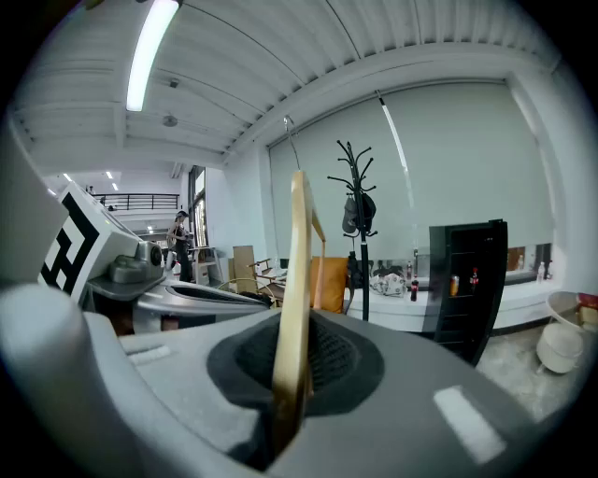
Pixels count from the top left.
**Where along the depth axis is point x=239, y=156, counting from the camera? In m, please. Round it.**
2.3 m

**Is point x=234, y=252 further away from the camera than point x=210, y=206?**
No

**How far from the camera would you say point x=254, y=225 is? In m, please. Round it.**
2.1 m

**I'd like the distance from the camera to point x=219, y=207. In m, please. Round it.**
2.8 m

